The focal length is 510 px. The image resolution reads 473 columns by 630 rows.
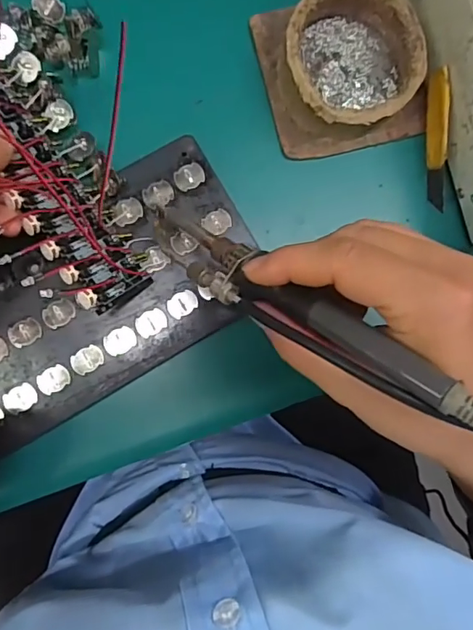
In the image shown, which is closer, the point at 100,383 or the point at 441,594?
the point at 441,594

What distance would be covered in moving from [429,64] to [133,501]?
0.36 metres

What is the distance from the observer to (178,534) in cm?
29.3

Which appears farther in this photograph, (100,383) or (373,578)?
(100,383)

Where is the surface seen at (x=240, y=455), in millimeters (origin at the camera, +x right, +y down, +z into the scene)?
(3, 112, 405)

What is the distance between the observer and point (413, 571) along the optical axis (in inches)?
7.98

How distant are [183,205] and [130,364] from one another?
99mm

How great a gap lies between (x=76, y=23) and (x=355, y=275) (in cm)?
24.2

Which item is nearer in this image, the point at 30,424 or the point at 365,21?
the point at 30,424

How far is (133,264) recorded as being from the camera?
11.48 inches

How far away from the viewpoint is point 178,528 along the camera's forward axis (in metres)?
0.30

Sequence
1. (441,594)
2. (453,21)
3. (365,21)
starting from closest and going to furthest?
(441,594) → (453,21) → (365,21)

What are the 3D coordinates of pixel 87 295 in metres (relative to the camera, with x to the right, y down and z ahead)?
(-0.078, -0.010, 0.267)

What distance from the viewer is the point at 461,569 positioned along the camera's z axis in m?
0.20

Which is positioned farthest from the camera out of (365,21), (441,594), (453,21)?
(365,21)

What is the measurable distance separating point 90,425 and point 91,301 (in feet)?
0.31

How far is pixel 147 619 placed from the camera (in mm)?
208

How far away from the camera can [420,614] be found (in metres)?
0.19

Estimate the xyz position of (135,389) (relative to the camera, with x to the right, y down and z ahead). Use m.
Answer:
(-0.065, 0.048, 0.331)

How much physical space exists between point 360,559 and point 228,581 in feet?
0.19

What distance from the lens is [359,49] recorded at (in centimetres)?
32.4

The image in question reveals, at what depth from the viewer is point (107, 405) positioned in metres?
0.32

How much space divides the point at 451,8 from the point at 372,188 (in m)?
0.11
